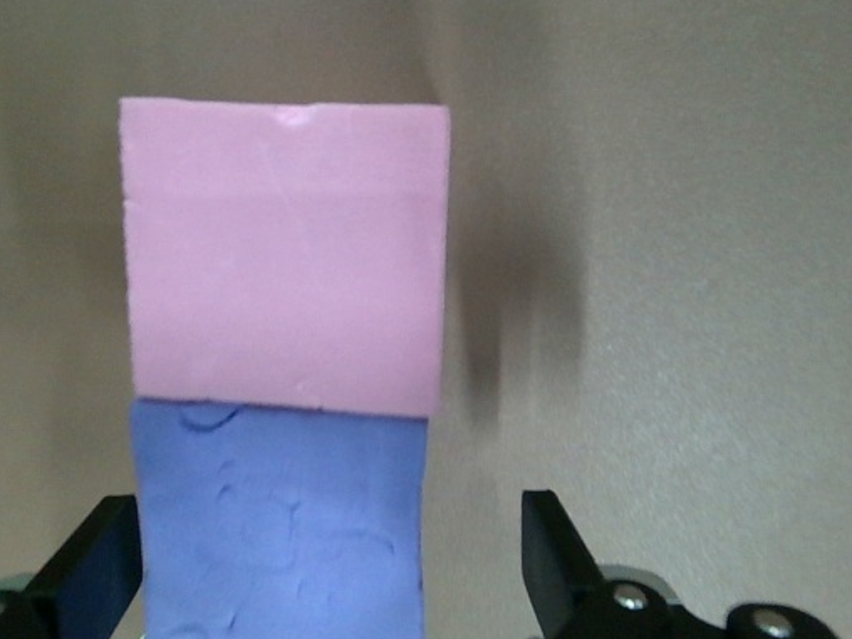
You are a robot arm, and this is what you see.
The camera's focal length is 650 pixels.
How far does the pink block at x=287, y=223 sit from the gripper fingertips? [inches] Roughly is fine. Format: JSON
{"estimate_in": 3}
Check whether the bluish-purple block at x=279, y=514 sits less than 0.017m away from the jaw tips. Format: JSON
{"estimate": false}
